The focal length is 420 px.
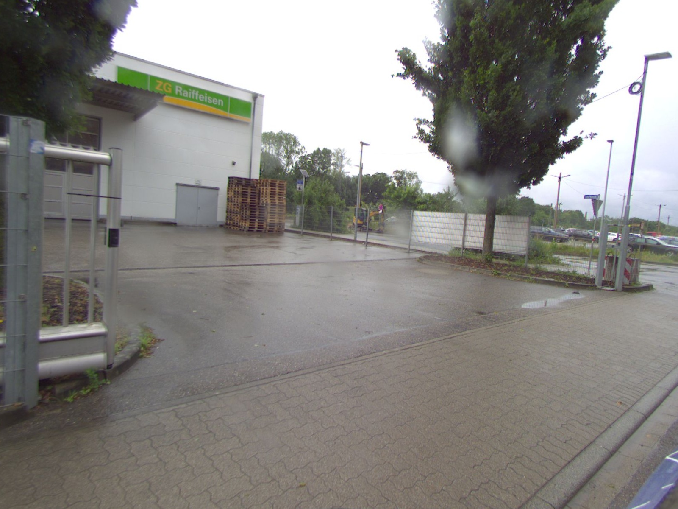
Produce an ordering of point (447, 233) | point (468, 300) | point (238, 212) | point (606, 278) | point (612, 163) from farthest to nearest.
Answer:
point (612, 163)
point (238, 212)
point (447, 233)
point (606, 278)
point (468, 300)

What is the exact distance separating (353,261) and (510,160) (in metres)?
5.51

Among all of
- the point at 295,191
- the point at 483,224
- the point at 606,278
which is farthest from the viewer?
the point at 295,191

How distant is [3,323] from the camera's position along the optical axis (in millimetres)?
4054

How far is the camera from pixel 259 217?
23.8 metres

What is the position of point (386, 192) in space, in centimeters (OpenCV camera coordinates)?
(499, -624, 4411)

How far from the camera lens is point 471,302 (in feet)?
24.4

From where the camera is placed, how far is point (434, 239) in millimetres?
16703

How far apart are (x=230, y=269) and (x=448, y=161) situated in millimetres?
8307

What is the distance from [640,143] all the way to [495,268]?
211 inches

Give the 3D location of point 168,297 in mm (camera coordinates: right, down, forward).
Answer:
(-2569, 624, 6362)

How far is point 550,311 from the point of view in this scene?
707 cm

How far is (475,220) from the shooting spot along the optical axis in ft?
50.4

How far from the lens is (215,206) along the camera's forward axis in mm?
24905

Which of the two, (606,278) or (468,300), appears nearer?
(468,300)

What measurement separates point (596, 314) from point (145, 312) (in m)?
7.23

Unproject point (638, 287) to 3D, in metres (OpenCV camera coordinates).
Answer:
(7.92, 0.83, 11.07)

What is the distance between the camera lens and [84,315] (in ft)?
14.9

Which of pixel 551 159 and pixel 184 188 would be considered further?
pixel 184 188

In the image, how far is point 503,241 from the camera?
1454 cm

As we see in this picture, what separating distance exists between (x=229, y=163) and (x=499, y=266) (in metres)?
17.8

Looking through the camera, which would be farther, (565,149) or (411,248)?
(411,248)

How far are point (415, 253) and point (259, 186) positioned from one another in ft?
36.4
